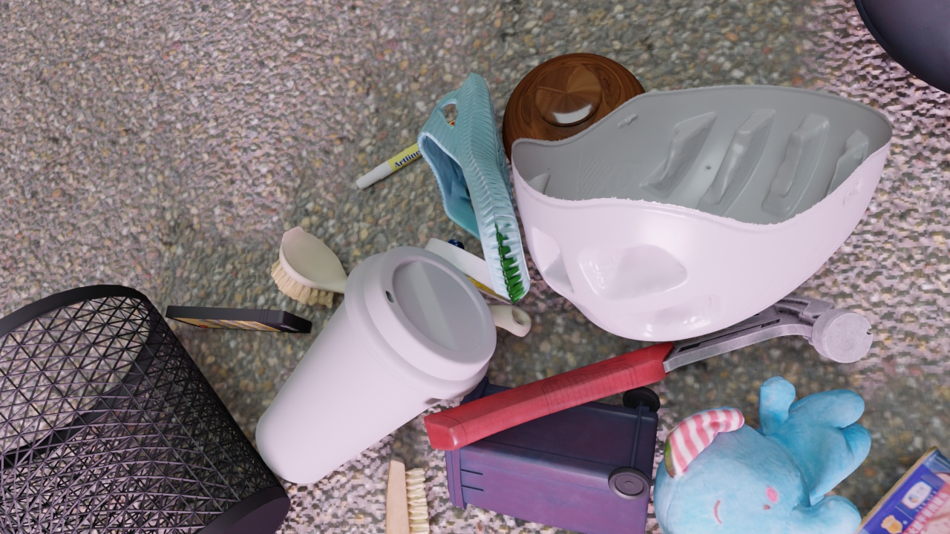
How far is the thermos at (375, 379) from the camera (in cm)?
57.0
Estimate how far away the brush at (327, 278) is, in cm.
63.6
